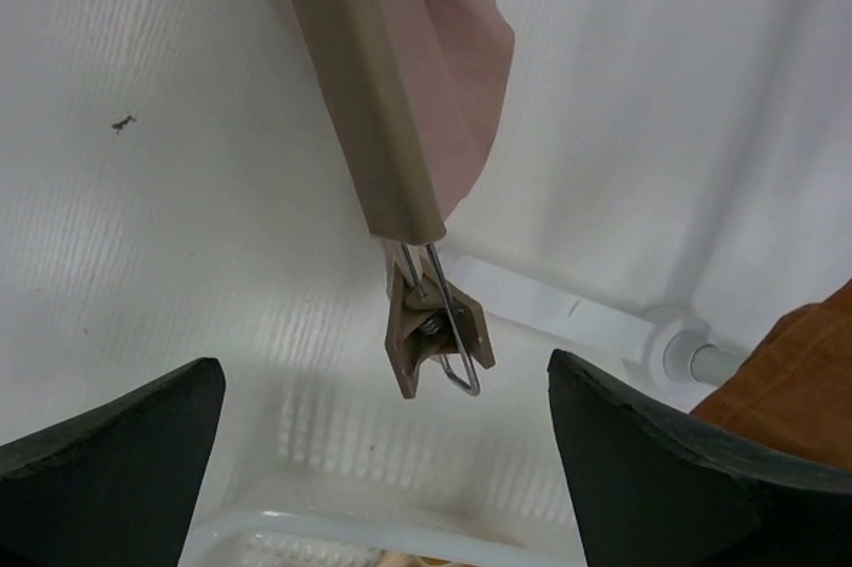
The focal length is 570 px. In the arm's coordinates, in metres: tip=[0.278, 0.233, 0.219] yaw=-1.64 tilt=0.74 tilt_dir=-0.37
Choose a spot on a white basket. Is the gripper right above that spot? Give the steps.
White basket: at (354, 478)
Where the gripper would land: (311, 271)
Error right in the image: about 0.022 m
Error up in the image: about -0.137 m
Image right, in the arm's axes = (cos(yaw), sin(yaw)) = (cos(-1.64), sin(-1.64)) = (-0.069, -0.998)
Image up, in the arm's axes = (-sin(yaw), cos(yaw)) = (0.998, -0.069)
Move = error right * image right + error up * image up = 0.022 * (-0.069, -0.998) + (-0.137) * (0.998, -0.069) = (-0.138, -0.013) m
Goal = tip + move = (0.278, 0.233) + (-0.138, -0.013) = (0.140, 0.220) m
Distance to move = sqrt((-0.138)^2 + (-0.013)^2) = 0.139 m
Lined up (within 0.02 m)? 0.139 >= 0.02, so no
